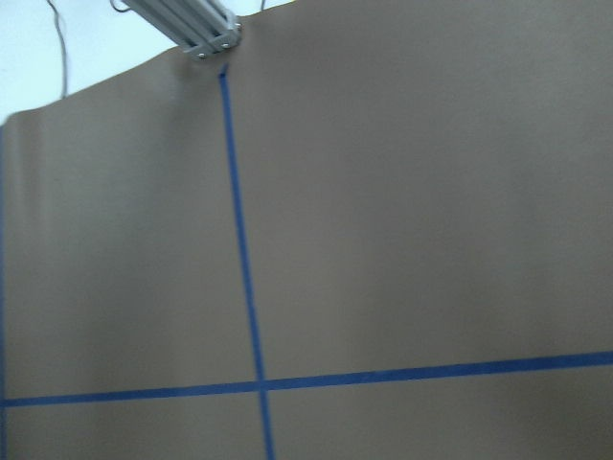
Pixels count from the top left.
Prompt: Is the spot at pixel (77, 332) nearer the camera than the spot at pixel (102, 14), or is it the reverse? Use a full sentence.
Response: From the camera's viewpoint, the closer of the spot at pixel (77, 332) and the spot at pixel (102, 14) is the spot at pixel (77, 332).

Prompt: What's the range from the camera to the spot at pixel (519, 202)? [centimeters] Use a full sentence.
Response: The spot at pixel (519, 202) is at a depth of 37.0 centimeters.

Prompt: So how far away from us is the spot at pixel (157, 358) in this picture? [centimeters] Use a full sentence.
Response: The spot at pixel (157, 358) is at a depth of 49.5 centimeters.

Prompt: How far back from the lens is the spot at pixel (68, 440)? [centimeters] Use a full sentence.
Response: The camera is separated from the spot at pixel (68, 440) by 53.2 centimeters.

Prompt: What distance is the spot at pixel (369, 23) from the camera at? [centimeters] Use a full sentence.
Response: The camera sees the spot at pixel (369, 23) at a depth of 44.7 centimeters.

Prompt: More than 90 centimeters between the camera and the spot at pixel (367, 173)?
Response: No.

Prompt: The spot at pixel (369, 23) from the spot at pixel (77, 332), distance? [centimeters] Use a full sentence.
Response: The vector from the spot at pixel (369, 23) to the spot at pixel (77, 332) has a length of 49.4 centimeters.

